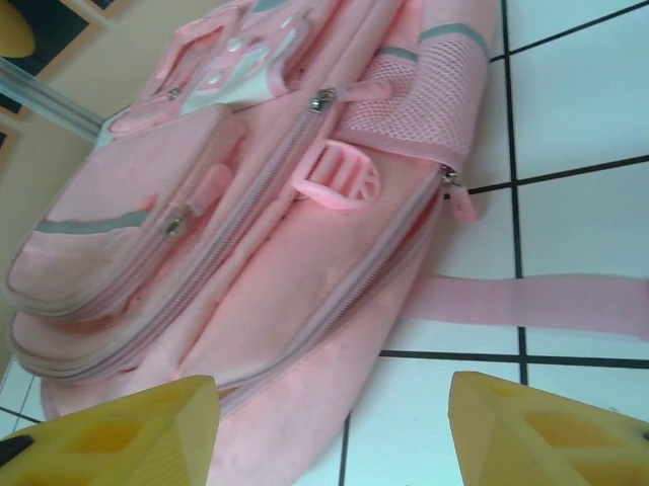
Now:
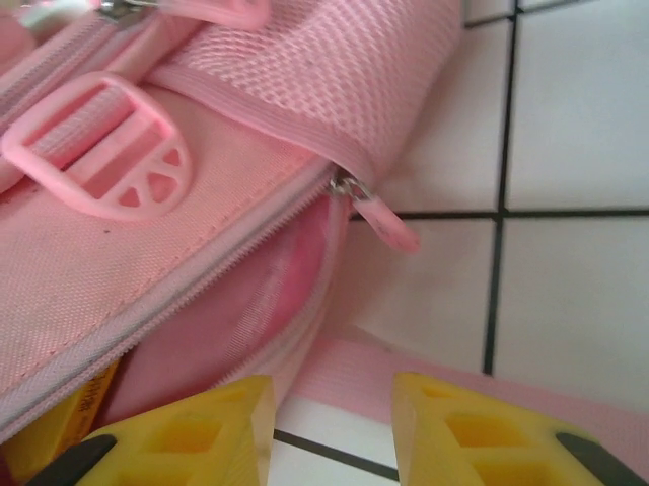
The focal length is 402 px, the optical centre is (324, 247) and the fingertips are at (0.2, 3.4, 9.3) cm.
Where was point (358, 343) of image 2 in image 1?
[439, 278]
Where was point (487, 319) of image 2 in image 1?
[514, 249]
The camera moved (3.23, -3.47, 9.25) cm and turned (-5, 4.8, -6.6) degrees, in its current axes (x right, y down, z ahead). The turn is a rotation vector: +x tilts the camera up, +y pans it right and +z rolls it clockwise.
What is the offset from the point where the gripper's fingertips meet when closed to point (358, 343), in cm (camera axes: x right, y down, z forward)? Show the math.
Match in image 1: (439, 278)
Lens distortion: small
With the camera's turn undone = (439, 278) rotated by (5, -4.8, 6.6) degrees = (401, 253)
Disparity in y = 253 - 343 = -90 px
Pixels from centre = 253 - 247 = 6 px
Depth = (focal length × move down - pixels from centre × move ahead) / disparity = (402 × (-3.47) - 6 × 9.25) / (-90) = (-1394.94 - 55.5) / (-90) = -1450.44 / (-90) = 16.1 cm
Right of the camera = (x - centre x) × depth / focal length = (358 - 324) × 16.1 / 402 = 1.4 cm
Down from the camera = (y - centre y) × depth / focal length = (343 - 247) × 16.1 / 402 = 3.8 cm
Offset = (right, down, depth) - fingertips = (1.4, 3.8, 16.1) - (0.2, 3.4, 9.3) = (1.2, 0.4, 6.8) cm
Between the fingers? no
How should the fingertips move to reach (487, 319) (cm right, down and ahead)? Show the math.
Match in image 1: (514, 249)
Lens distortion: small
With the camera's turn undone = (514, 249) rotated by (5, -4.8, 6.6) degrees = (475, 234)
Disparity in y = 234 - 319 = -85 px
Pixels from centre = 234 - 247 = -13 px
Depth = (focal length × move down - pixels from centre × move ahead) / disparity = (402 × (-3.47) - (-13) × 9.25) / (-85) = (-1394.94 - (-120.25)) / (-85) = -1274.69 / (-85) = 15.0 cm
Right of the camera = (x - centre x) × depth / focal length = (487 - 324) × 15.0 / 402 = 6.1 cm
Down from the camera = (y - centre y) × depth / focal length = (319 - 247) × 15.0 / 402 = 2.7 cm
Offset = (right, down, depth) - fingertips = (6.1, 2.7, 15.0) - (0.2, 3.4, 9.3) = (5.9, -0.7, 5.7) cm
Between the fingers? no
